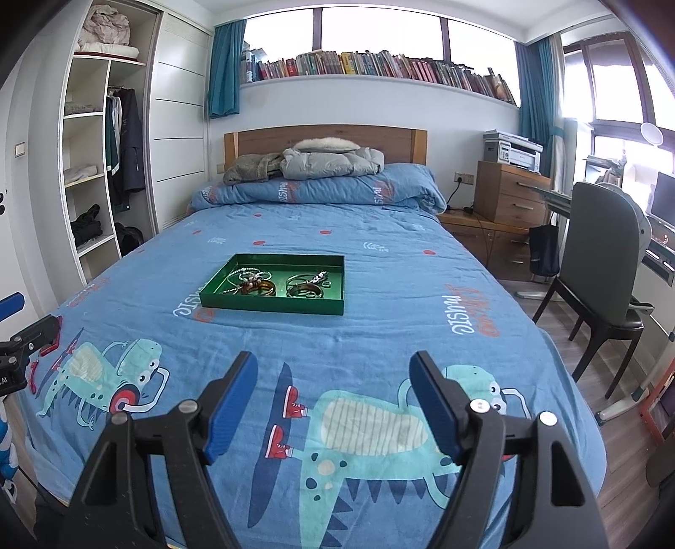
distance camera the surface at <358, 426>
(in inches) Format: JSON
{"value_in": 11.3}
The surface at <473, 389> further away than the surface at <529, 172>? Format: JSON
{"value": false}
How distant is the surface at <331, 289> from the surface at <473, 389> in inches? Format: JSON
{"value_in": 14.3}
